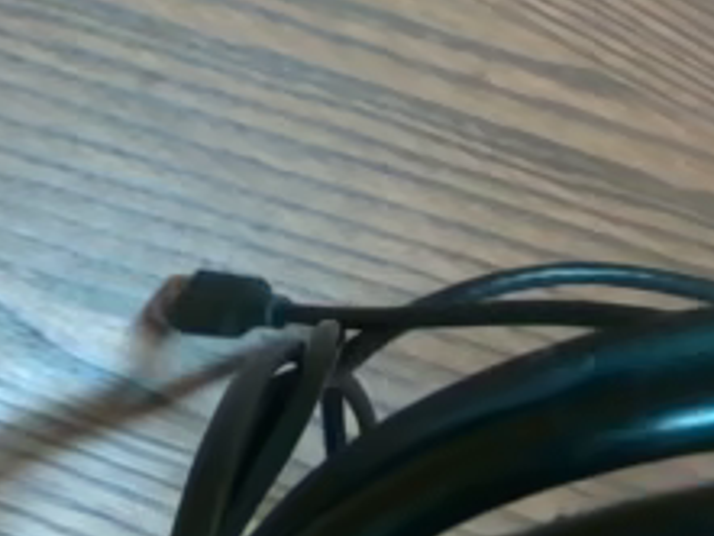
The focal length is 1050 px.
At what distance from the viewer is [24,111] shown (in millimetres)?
235

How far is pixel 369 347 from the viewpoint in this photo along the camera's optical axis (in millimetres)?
262

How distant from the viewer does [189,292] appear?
0.245 meters

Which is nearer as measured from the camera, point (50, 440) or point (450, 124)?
point (50, 440)

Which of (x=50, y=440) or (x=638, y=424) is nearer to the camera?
(x=638, y=424)

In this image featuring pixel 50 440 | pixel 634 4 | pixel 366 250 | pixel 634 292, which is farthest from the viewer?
pixel 634 4

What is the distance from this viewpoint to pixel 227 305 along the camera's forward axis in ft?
0.816

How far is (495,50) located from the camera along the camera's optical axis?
30.3 centimetres

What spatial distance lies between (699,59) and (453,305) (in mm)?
122

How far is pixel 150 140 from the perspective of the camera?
0.815ft

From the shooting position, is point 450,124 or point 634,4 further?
point 634,4

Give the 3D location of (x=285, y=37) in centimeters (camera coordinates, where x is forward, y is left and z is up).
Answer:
(27.2, 1.9, 5.8)

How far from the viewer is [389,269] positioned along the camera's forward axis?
273 millimetres

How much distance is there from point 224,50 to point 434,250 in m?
0.074

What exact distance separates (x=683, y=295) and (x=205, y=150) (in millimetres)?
146

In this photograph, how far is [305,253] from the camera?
26.2 centimetres

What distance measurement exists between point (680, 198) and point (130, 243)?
16.7cm

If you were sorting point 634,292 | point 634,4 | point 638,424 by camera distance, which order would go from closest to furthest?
1. point 638,424
2. point 634,292
3. point 634,4

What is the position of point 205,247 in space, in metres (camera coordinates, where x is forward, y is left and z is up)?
(0.250, 0.037, 0.005)

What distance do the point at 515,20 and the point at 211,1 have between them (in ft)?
0.297

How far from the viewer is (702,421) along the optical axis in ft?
0.263

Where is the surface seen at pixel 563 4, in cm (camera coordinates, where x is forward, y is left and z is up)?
(31.8, -5.7, 7.4)

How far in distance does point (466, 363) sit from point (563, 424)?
19.6 cm
